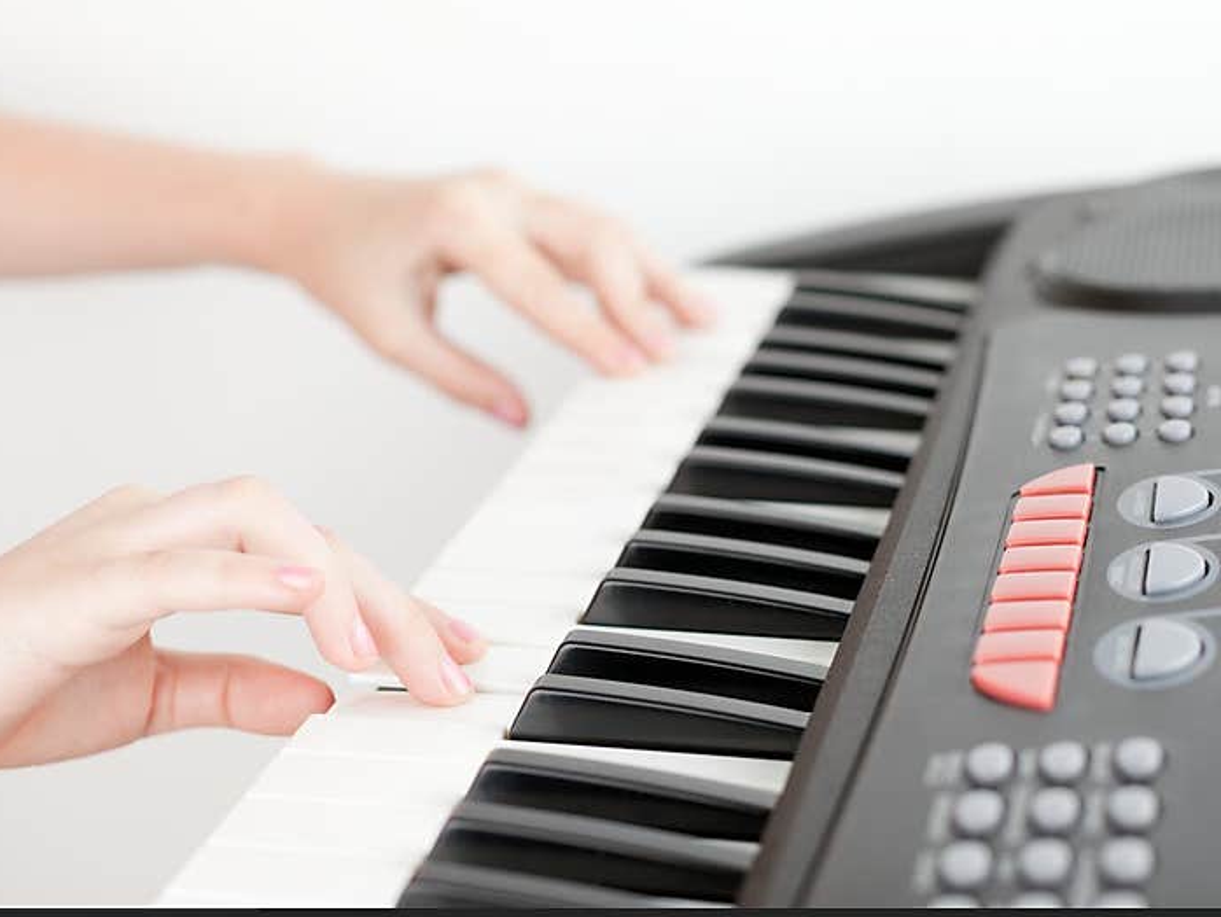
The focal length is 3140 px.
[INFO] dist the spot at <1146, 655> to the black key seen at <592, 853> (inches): 6.8
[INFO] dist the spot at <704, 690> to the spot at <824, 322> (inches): 14.5
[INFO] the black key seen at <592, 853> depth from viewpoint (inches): 35.1
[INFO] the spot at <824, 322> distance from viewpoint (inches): 52.0
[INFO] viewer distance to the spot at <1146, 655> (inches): 36.0
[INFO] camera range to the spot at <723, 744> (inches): 37.3
